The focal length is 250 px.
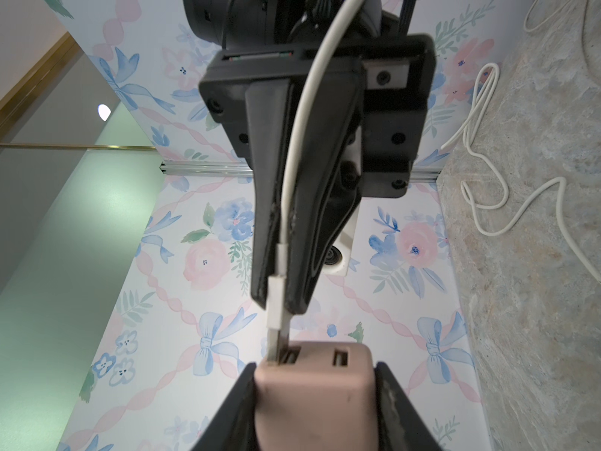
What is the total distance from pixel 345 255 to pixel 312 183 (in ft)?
0.356

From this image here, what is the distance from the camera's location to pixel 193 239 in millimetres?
785

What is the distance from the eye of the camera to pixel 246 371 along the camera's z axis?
8.8cm

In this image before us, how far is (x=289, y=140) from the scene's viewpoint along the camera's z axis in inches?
3.61

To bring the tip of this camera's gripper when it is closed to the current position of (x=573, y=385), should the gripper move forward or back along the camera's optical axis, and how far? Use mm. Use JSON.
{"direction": "forward", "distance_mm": 226}

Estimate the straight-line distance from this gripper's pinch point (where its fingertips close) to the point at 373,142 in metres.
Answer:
0.098

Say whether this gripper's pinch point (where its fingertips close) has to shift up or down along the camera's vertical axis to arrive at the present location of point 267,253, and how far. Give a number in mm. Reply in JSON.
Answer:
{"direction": "up", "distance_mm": 43}

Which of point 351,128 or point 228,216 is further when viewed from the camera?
point 228,216

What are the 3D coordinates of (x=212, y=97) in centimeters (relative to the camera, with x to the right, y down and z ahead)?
(-3.7, -5.0, 10.9)

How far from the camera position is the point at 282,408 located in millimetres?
81

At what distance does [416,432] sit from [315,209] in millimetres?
62

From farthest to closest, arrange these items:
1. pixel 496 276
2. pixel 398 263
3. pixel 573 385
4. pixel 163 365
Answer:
1. pixel 398 263
2. pixel 163 365
3. pixel 496 276
4. pixel 573 385

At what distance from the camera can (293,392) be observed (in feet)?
0.261

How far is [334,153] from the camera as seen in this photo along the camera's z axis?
0.272 feet

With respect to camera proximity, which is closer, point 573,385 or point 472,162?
point 573,385

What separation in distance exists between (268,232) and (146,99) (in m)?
0.801

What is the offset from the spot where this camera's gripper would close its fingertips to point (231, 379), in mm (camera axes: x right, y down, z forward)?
(-166, 286, 506)

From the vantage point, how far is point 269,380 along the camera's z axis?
0.266ft

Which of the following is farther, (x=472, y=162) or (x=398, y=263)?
(x=398, y=263)

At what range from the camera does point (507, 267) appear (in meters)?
0.458

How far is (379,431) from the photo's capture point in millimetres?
81

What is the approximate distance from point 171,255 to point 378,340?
2.041 ft

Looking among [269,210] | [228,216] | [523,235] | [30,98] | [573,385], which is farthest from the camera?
[30,98]

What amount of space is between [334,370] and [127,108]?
0.882 metres

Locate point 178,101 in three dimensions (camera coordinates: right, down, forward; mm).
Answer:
(-322, -309, 702)

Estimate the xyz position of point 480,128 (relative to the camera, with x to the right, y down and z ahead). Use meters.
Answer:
(0.421, -0.212, 0.564)

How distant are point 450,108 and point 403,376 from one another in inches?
25.48
